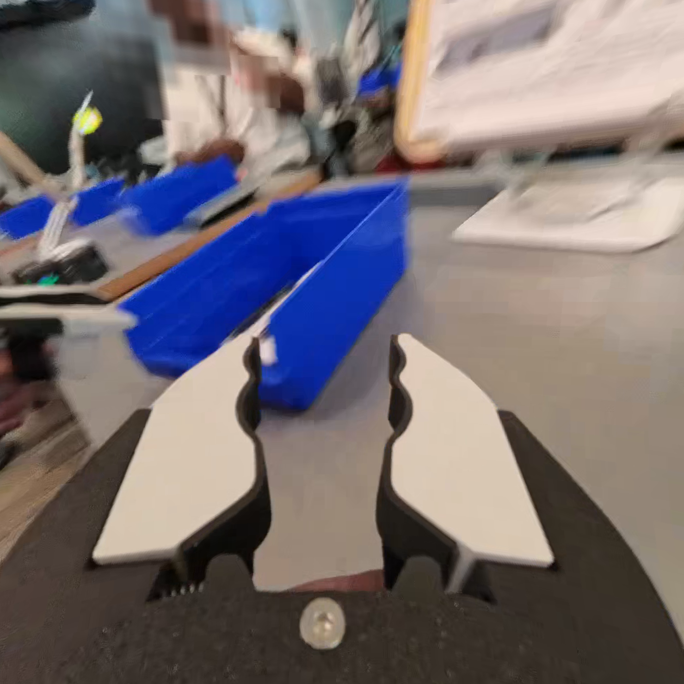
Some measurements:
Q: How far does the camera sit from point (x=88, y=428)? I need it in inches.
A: about 15.4 in
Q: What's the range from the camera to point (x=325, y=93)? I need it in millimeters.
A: about 2468 mm
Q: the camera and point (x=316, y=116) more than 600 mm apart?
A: yes
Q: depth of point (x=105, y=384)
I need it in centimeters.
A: about 46.0 cm
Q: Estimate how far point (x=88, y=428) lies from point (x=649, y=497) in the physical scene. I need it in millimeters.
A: about 480 mm
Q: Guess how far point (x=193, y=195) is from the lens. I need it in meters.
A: about 0.971 m
